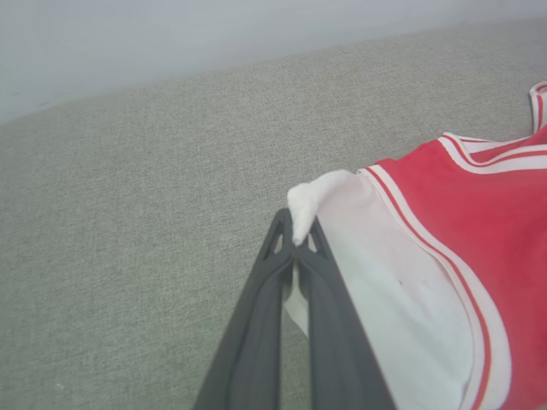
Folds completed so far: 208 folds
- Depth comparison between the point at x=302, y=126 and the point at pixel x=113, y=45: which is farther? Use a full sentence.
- As for the point at x=302, y=126 and the point at pixel x=113, y=45, the farther away is the point at pixel x=113, y=45.
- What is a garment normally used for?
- Wearing on the body
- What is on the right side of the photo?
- A red and white garment
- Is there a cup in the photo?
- No, there is no cup in view.
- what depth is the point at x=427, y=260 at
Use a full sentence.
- Relative to the camera, the point at x=427, y=260 sits at a depth of 153 mm.
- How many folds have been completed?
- 208 folds have been completed so far.
